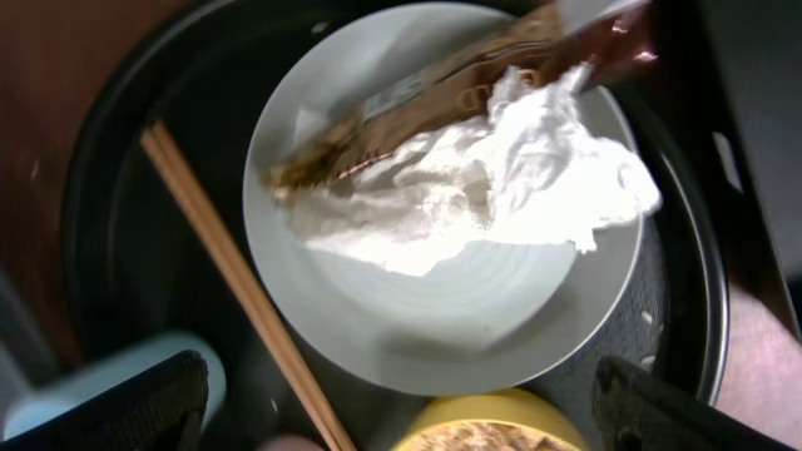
[INFO] range to the yellow bowl at (514,407) from gripper tips: 13.1 cm
[INFO] range to the white plate at (435,333) from gripper tips: 13.0 cm
[INFO] range to the round tray at (198,77) from gripper tips: 20.0 cm
